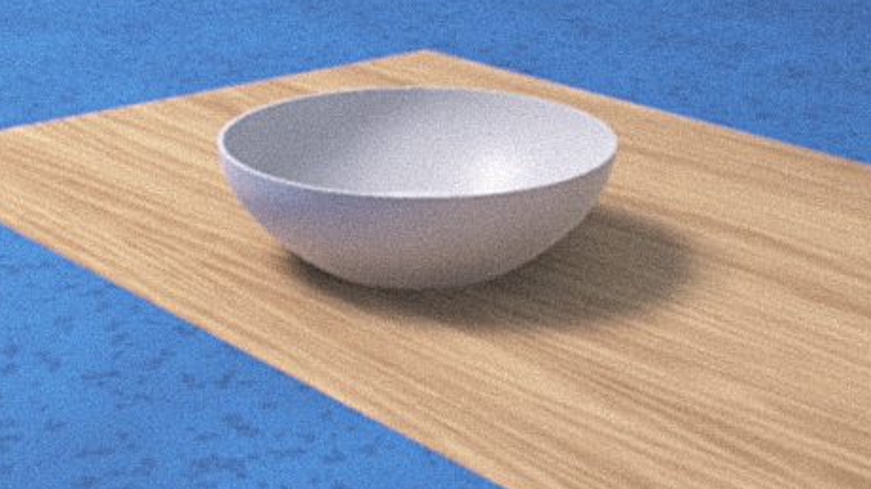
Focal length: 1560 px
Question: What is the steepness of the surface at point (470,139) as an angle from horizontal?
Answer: 58 degrees

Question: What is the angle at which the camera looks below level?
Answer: 20 degrees

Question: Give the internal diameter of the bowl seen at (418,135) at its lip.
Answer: 4.3 inches

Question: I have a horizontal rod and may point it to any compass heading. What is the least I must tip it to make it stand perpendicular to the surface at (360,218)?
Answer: 15 degrees

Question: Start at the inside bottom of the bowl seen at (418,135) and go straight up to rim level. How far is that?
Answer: 1.1 inches

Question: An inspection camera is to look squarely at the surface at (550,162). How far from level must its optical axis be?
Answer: 34 degrees

